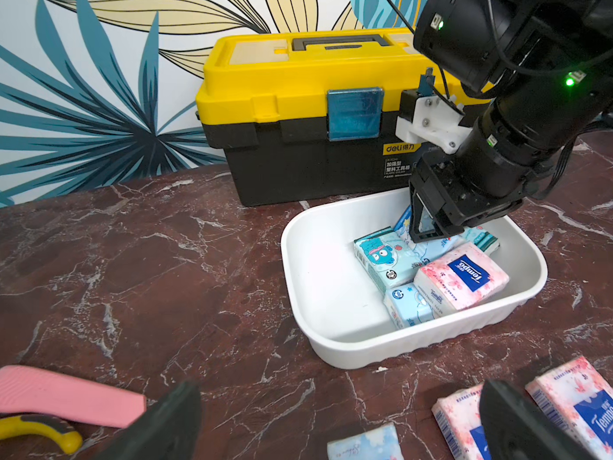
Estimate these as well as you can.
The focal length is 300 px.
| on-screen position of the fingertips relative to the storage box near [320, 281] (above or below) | below |
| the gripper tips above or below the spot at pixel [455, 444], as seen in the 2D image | above |
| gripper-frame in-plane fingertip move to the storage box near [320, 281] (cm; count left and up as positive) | (+2, -12) |
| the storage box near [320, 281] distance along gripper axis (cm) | 22 |
